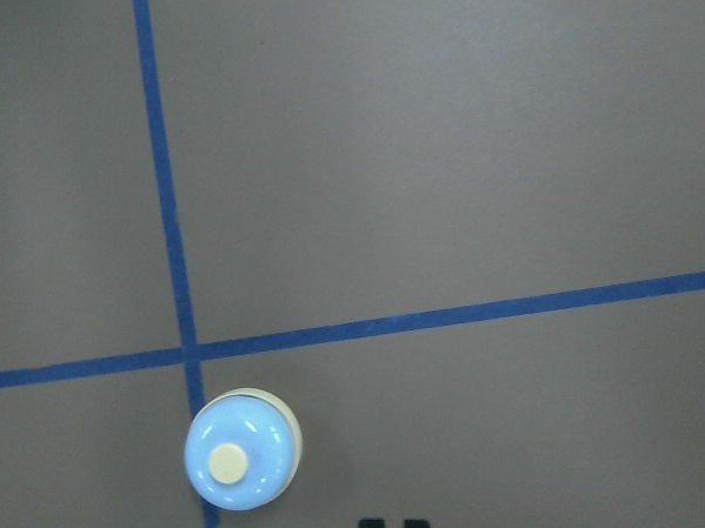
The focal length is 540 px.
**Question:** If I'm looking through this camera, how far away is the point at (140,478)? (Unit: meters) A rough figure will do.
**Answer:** About 0.32m

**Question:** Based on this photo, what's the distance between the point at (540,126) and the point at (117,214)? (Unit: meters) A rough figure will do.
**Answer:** About 0.26m

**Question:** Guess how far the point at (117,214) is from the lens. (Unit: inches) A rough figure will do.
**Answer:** About 13in

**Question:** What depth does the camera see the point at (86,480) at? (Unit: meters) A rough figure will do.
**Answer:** About 0.32m

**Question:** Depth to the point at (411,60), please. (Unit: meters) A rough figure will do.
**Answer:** About 0.33m

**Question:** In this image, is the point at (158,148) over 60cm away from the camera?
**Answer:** No

